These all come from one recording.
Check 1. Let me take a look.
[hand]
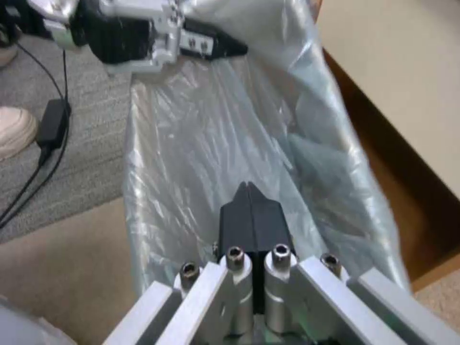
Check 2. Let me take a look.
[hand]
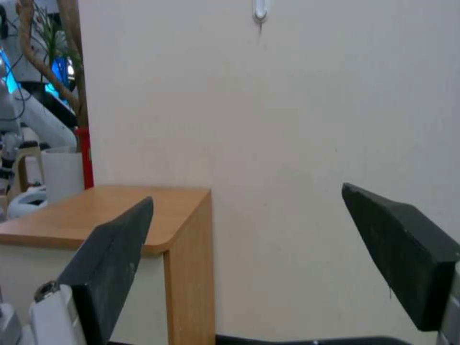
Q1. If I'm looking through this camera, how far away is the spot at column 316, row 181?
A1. Approximately 27.2 inches

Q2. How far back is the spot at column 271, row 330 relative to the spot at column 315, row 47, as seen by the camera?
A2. Approximately 6.7 inches

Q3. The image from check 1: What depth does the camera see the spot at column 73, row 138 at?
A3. Approximately 26.4 inches

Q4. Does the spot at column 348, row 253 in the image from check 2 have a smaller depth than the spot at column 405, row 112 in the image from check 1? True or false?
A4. False

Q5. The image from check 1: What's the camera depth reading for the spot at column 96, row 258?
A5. Approximately 20.2 inches

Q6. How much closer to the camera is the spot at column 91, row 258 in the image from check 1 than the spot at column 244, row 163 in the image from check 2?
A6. 8.0 inches

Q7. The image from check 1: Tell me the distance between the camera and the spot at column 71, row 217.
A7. Approximately 21.8 inches

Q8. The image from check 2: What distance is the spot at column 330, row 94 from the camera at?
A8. Approximately 25.4 inches

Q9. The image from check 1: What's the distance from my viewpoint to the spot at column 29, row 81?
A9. Approximately 30.6 inches

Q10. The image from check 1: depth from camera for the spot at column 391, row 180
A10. Approximately 23.8 inches

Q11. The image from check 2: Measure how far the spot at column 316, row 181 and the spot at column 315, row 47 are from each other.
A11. Approximately 11.2 inches

